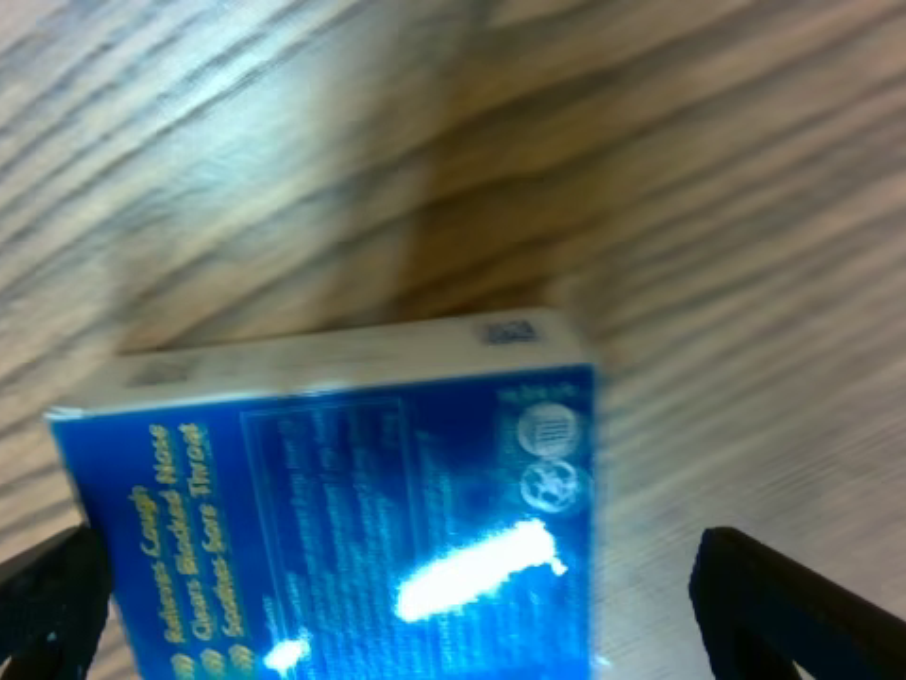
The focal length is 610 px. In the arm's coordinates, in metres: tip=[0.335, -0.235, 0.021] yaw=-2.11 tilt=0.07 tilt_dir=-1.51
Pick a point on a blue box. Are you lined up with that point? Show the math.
Blue box: pixel (336, 488)
Where the gripper would land: (391, 562)
Gap right in the image ≈ -0.008 m
Gap up in the image ≈ 0.014 m
Image right, in the arm's axes = (cos(yaw), sin(yaw)) = (cos(-2.11), sin(-2.11)) = (-0.513, -0.858)
Image up, in the arm's axes = (-sin(yaw), cos(yaw)) = (0.858, -0.513)
Move = gap right · image right + gap up · image up = -0.008 · (-0.513, -0.858) + 0.014 · (0.858, -0.513) = (0.016, 0.000) m
New position = tip + move = (0.335, -0.235) + (0.016, 0.000) = (0.351, -0.235) m
Distance to move = √(0.016² + 0.000²) = 0.016 m
Lined up (within 0.02 m)? 0.016 < 0.02, so yes
